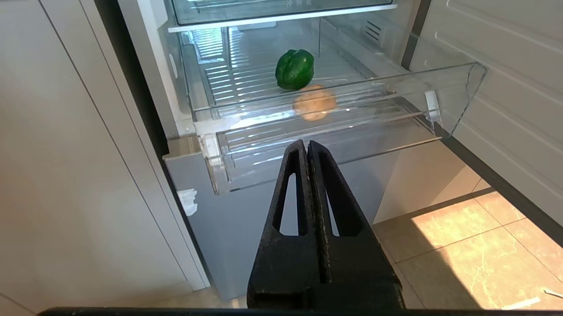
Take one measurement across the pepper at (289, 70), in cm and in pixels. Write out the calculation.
Real size ≈ 8.2 cm
Edge pixels: (275, 70), (313, 70)
Size in the image = 313 - 275 = 38 px
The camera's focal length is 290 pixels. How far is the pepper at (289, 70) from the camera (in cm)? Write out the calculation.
Depth = focal length × real size / size in the image = 290 × 8.2 / 38 = 62.6 cm
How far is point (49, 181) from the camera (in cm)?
60.7
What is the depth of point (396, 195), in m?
1.10
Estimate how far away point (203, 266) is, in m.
1.04
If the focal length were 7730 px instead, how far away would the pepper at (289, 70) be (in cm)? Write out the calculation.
Depth = focal length × real size / size in the image = 7730 × 8.2 / 38 = 1668.1 cm
